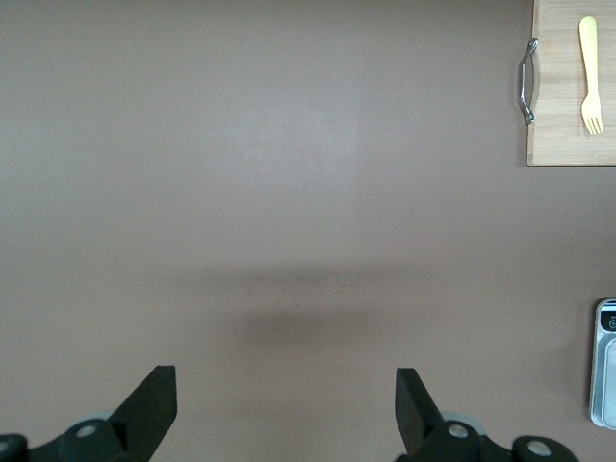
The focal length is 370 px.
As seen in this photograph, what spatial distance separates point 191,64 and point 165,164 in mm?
146

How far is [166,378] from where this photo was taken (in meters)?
0.141

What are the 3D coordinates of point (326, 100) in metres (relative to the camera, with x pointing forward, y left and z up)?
(0.535, -0.023, 0.193)

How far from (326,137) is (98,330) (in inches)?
18.00

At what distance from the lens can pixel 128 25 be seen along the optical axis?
0.521 m

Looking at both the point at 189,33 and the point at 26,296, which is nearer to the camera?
the point at 189,33

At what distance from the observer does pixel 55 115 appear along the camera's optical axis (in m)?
0.535

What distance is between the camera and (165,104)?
53.4 cm

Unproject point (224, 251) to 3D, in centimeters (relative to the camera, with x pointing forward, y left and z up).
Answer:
(56.0, 12.9, -2.5)

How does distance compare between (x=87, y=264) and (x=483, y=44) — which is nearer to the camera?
(x=483, y=44)

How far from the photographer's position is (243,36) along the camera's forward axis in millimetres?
524

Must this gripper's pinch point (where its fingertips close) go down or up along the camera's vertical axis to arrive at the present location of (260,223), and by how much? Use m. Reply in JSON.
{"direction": "up", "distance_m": 0.079}

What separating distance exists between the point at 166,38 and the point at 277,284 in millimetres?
388

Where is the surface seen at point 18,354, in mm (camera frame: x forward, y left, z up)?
(577, 456, -186)

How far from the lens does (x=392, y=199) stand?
552mm

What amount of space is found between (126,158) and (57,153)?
10.2 cm

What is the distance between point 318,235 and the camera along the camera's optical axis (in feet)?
1.830

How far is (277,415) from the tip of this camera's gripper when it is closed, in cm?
48.4

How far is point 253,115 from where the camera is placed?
537 mm

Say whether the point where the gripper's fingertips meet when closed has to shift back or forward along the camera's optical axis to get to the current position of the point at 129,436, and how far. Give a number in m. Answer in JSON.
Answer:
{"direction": "back", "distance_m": 0.050}

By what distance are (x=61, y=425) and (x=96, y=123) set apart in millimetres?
478

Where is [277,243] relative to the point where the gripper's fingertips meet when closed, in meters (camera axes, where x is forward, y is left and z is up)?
(0.395, 0.039, 0.051)

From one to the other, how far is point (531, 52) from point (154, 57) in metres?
0.537

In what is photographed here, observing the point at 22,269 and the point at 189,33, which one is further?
the point at 22,269

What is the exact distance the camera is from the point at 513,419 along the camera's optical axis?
59.4cm
